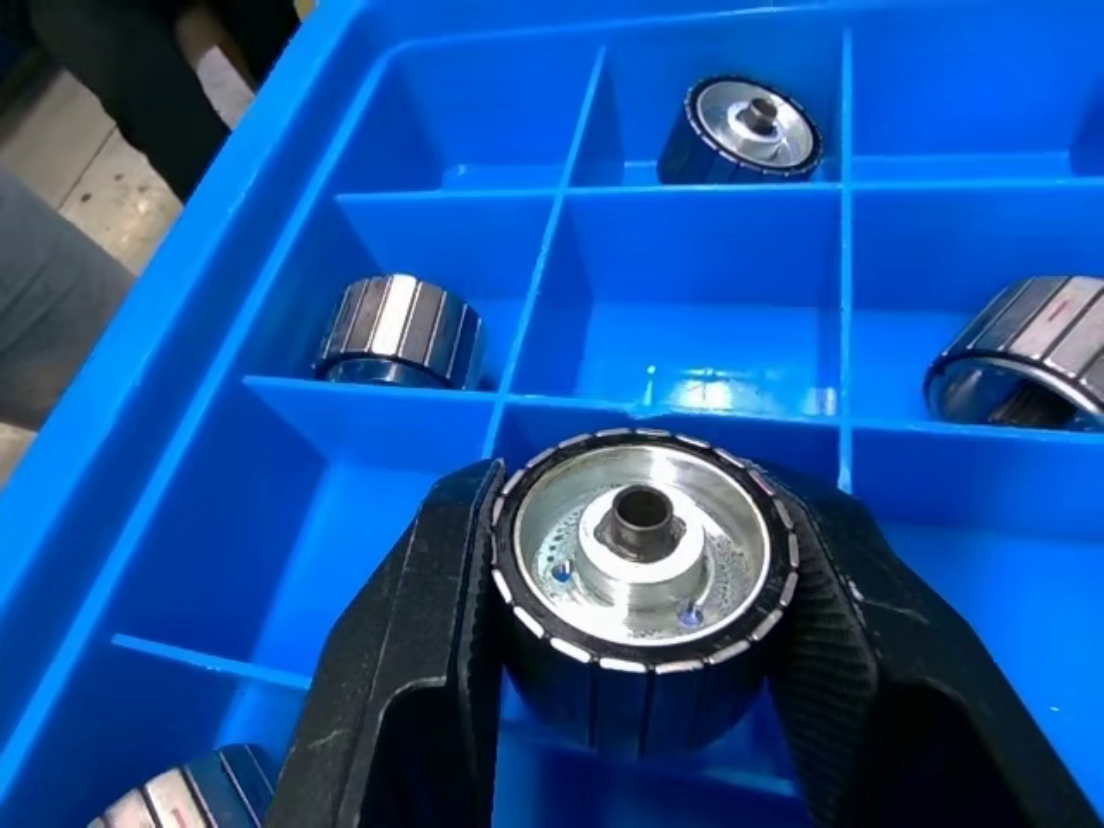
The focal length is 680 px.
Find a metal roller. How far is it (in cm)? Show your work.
Location: (401, 332)
Opposite edges: (332, 326), (482, 334)
Span in pixels = √((482 − 332)² + (334 − 326)²) = 150 px
Real span ≈ 3.0 cm
Depth = focal length × real span ÷ span in pixels = 680 × 3.0 ÷ 150 = 13.6 cm
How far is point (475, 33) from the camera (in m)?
0.160
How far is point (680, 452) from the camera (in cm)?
8.8
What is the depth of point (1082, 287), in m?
0.110
